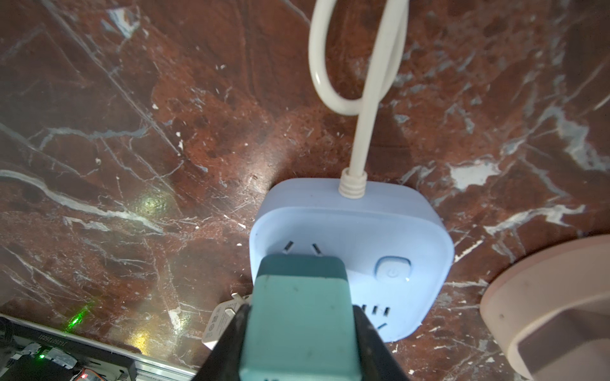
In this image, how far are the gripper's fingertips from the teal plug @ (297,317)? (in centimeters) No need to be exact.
Roughly 2 cm.

